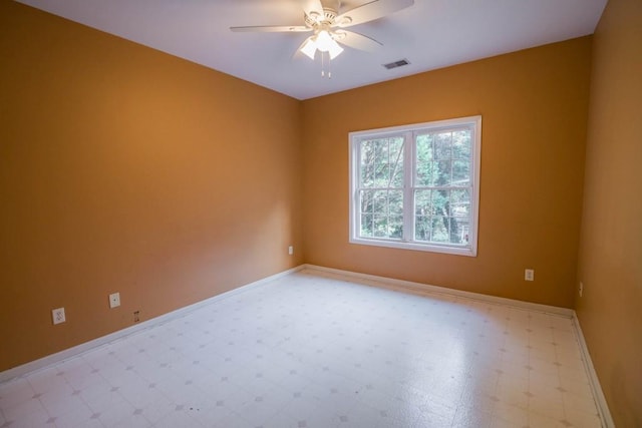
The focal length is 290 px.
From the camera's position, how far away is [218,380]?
79.8 inches

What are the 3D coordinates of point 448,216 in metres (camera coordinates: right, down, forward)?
(1.56, 0.02, 3.54)

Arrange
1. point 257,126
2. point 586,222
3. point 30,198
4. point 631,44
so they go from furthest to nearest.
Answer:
point 257,126 > point 586,222 > point 30,198 > point 631,44

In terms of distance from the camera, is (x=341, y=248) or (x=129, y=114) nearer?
(x=129, y=114)

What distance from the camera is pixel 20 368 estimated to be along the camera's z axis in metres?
2.10

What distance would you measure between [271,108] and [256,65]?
85cm

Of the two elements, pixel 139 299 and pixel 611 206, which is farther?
pixel 139 299

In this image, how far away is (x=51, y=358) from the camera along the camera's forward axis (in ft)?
7.36

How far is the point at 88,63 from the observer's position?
2385mm

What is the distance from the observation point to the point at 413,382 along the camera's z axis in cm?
197

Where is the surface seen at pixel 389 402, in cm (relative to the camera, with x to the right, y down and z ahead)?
(42, 117, 179)

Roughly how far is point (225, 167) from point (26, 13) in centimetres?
191

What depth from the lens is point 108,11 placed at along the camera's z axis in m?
2.19

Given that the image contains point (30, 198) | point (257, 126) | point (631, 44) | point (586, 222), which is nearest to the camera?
point (631, 44)

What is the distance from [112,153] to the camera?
2.54m

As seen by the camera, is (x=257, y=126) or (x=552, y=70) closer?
(x=552, y=70)

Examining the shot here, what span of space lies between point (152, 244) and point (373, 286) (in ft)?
8.71

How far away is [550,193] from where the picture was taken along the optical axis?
2.89 m

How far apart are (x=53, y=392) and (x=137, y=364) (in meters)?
0.48

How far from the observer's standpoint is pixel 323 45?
7.35 ft

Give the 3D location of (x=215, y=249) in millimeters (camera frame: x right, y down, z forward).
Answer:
(-1244, 413, 3406)

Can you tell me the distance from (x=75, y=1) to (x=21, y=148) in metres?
1.12

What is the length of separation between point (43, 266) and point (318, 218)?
10.3 ft
